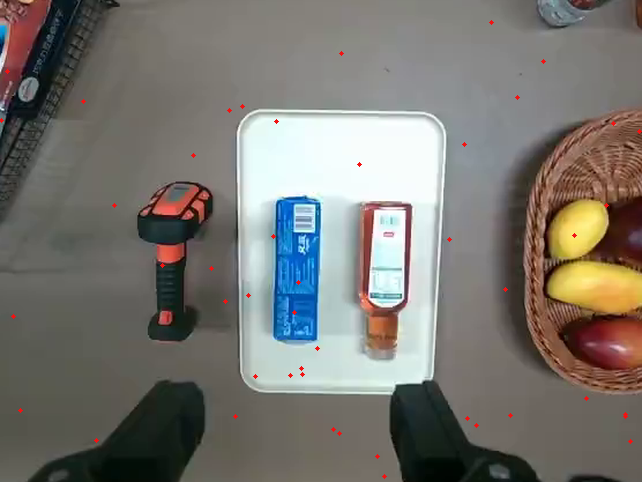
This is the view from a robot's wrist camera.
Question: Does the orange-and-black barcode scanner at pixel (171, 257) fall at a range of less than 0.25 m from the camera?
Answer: No

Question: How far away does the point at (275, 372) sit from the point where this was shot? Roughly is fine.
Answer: 0.62 m

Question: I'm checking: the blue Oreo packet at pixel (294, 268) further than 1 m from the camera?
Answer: No

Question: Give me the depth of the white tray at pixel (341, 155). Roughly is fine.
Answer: 0.58 m

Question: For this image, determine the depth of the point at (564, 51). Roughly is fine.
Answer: 0.56 m

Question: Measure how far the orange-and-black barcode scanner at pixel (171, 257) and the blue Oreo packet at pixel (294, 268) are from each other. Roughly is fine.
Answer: 0.14 m

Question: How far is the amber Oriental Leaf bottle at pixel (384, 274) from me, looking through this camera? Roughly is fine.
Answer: 0.54 m

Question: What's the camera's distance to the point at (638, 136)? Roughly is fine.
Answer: 0.54 m

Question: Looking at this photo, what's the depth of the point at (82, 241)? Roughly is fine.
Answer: 0.60 m

